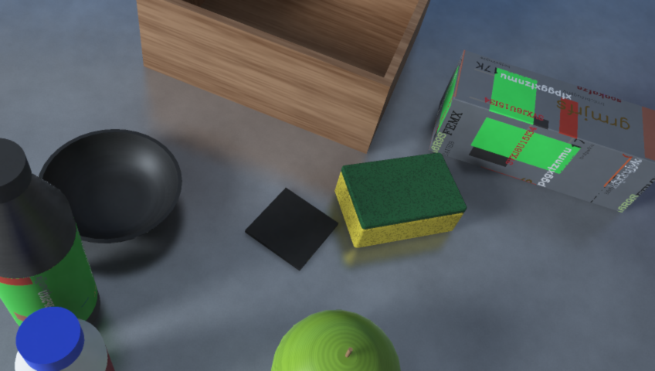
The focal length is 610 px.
The segment joining the box at column 546, row 132 and the tile at column 292, row 228 has a length of 8.8 inches.
From the viewpoint of this photo, the bowl at column 115, row 183 is 18.9 inches away.
Between the spot at pixel column 431, row 209 and the bowl at column 115, row 183, the distance is 9.8 inches.
The tile at column 292, row 228 appears at a camera distance of 19.0 inches.
